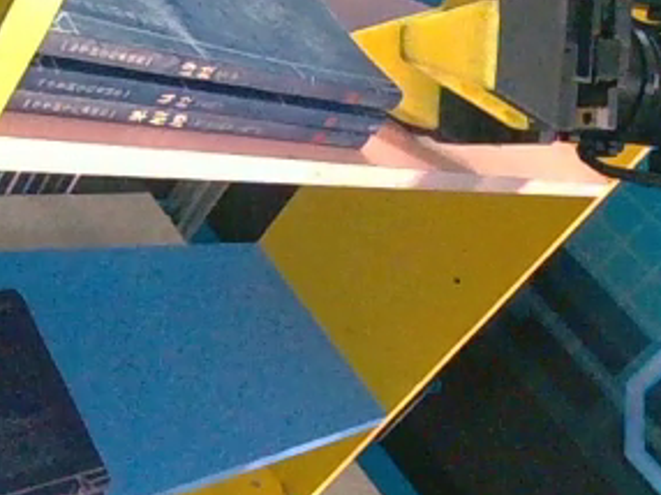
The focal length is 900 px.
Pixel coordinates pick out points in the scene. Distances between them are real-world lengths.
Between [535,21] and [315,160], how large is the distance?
0.335 feet

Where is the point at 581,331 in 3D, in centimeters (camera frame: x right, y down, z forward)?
(24.1, 8.1, 85.3)

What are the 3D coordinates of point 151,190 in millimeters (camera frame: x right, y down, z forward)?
(-204, -65, 1046)

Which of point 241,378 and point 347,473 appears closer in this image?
point 241,378

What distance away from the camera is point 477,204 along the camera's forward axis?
69.3cm

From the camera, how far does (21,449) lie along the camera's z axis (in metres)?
0.469

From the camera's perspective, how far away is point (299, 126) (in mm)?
345

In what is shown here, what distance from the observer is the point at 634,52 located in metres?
0.397

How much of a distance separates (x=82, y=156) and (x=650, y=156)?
28.8 centimetres

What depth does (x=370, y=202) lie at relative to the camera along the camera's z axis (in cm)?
75.2

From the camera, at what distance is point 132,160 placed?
28.5 cm

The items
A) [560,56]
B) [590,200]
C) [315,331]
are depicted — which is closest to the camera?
[560,56]

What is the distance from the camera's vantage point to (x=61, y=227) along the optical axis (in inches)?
35.81

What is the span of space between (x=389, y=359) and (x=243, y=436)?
168 millimetres

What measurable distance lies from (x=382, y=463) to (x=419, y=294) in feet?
0.983

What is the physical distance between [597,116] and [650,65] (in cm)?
5.3

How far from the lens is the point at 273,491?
2.626ft

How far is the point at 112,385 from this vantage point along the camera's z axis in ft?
1.921

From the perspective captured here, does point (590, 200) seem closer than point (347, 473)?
Yes

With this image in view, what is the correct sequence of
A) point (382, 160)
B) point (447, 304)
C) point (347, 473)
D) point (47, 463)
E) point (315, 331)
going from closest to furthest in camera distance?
point (382, 160) → point (47, 463) → point (447, 304) → point (315, 331) → point (347, 473)

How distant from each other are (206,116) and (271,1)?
0.231 feet

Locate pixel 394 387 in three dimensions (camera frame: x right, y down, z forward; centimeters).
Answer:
(5.3, 11.6, 74.7)

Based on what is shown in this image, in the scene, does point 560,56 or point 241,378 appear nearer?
point 560,56
